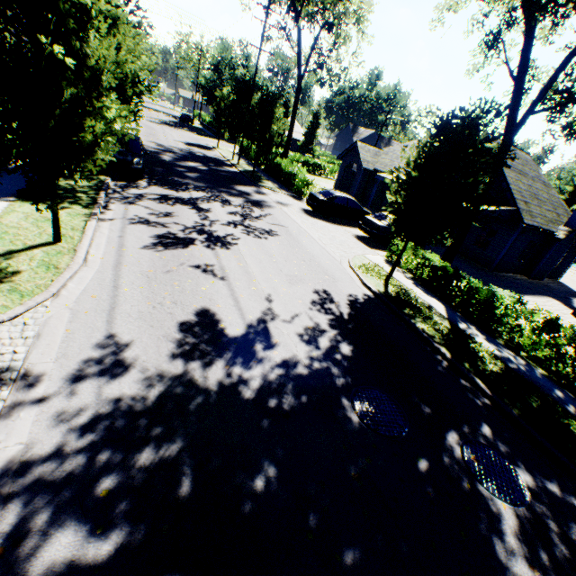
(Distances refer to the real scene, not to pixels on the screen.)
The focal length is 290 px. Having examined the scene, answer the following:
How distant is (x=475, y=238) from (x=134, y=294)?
72.6 feet

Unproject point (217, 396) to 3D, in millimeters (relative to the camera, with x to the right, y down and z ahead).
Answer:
(-1172, 1799, 4777)

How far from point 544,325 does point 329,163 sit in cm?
5764

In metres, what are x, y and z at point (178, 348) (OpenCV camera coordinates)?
(-2.06, 1.15, 5.44)

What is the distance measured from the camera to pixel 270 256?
1057cm

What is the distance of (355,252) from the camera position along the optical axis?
1402cm

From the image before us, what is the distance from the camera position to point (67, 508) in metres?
3.05

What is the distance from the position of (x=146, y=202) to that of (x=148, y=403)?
32.1 feet

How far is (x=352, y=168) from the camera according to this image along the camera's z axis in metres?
33.8

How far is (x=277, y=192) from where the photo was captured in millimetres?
21641

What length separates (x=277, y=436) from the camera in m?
4.48

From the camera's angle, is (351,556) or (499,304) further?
(499,304)

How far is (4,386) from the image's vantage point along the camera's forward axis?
3.92 meters

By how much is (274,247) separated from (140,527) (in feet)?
30.9

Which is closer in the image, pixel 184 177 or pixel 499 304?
pixel 499 304

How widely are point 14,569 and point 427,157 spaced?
36.5 feet

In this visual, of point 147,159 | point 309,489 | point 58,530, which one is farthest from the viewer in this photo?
point 147,159

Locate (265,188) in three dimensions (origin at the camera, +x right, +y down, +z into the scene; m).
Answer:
(-1.72, -7.46, 21.61)

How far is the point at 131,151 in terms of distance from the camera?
14.0m

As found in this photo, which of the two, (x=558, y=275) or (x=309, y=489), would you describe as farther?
(x=558, y=275)

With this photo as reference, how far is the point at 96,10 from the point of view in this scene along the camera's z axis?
218 inches

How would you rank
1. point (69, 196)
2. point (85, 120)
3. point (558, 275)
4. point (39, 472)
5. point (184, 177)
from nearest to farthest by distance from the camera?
point (39, 472), point (85, 120), point (69, 196), point (184, 177), point (558, 275)

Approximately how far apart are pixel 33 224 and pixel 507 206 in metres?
23.3
